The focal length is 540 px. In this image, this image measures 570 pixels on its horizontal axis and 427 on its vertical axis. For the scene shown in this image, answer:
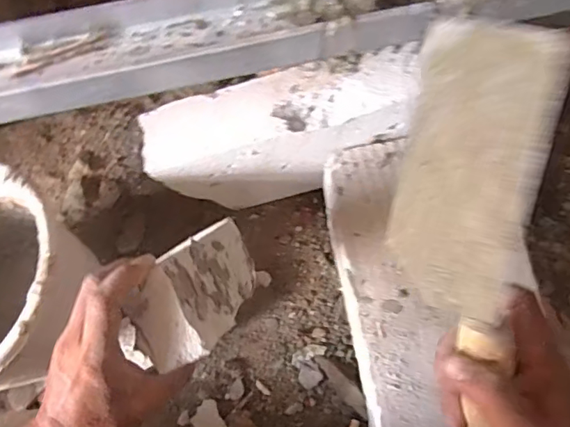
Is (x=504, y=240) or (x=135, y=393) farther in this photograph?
(x=135, y=393)

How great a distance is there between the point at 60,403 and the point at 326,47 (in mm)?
326

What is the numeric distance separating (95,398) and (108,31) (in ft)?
0.976

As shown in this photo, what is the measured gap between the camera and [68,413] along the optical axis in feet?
1.172

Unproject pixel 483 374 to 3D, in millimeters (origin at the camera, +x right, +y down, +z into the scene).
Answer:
(111, 91, 296)

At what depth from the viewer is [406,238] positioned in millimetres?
309

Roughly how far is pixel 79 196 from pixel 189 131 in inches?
10.07

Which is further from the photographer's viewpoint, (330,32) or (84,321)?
(330,32)

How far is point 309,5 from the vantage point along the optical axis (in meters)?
0.457

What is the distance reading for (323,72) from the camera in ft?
1.832

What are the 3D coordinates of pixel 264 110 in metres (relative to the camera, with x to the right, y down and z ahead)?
(-0.021, -0.106, 0.567)

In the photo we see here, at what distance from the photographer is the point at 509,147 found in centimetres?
23.4

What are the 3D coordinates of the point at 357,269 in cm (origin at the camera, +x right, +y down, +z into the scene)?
(7.8, 6.1, 57.4)

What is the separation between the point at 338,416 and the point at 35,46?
0.530 metres

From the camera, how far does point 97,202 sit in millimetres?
744

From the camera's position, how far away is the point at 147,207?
2.487 ft

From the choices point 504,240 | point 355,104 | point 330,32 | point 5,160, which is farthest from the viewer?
point 5,160

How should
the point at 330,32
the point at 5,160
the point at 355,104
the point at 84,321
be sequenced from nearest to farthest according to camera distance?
the point at 84,321 < the point at 330,32 < the point at 355,104 < the point at 5,160

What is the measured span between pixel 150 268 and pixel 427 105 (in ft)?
0.703

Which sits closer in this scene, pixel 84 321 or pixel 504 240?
pixel 504 240

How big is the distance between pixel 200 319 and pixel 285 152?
10.87 inches

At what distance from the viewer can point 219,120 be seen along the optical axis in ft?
1.886

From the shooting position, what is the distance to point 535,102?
221mm
